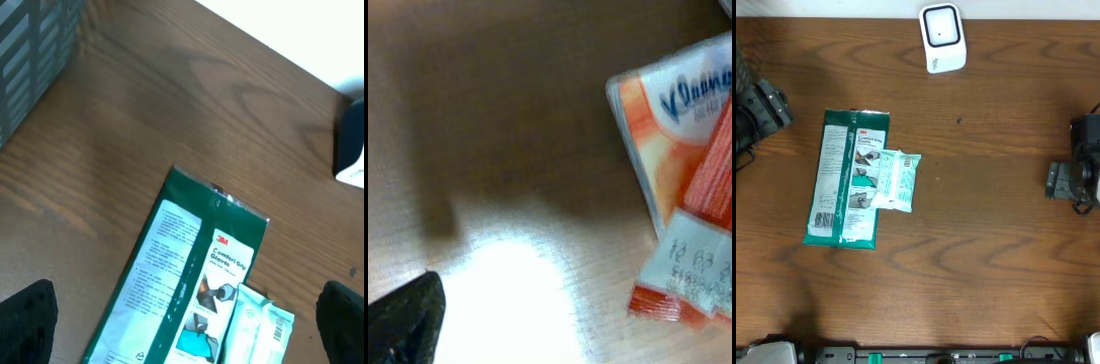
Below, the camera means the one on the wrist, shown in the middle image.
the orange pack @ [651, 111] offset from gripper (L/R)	right: 1.7 cm
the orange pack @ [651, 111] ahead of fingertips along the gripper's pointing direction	2.0 cm
